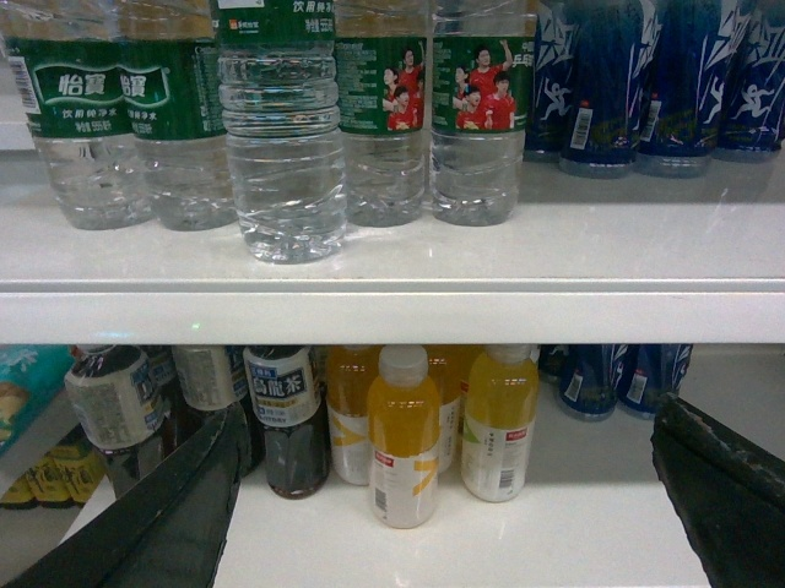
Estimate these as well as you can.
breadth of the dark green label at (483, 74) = 6.2 cm.
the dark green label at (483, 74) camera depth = 29.0 cm.
